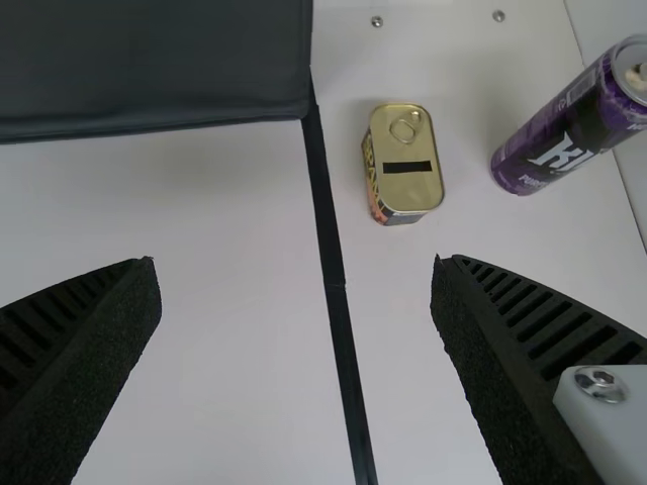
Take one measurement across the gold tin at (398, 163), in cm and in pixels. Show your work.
Real size ≈ 6.0 cm
Opposite edges: (366, 167), (437, 159)
Apparent size = √((437 − 366)² + (167 − 159)²) = 71 px
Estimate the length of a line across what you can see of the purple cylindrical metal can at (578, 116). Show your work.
Real size ≈ 5.3 cm
Opposite edges: (559, 94), (607, 149)
Apparent size = √((607 − 559)² + (149 − 94)²) = 73 px
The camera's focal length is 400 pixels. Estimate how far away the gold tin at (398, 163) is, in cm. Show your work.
Depth = focal length × real size / apparent size = 400 × 6.0 / 71 = 33.8 cm
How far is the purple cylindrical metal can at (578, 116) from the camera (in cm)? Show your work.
Depth = focal length × real size / apparent size = 400 × 5.3 / 73 = 29.0 cm
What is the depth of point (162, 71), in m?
0.30
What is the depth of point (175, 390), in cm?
31.9
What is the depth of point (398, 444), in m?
0.33
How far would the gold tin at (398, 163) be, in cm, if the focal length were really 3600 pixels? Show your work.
Depth = focal length × real size / apparent size = 3600 × 6.0 / 71 = 304.2 cm
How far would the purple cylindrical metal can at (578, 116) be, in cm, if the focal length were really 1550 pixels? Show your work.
Depth = focal length × real size / apparent size = 1550 × 5.3 / 73 = 112.5 cm
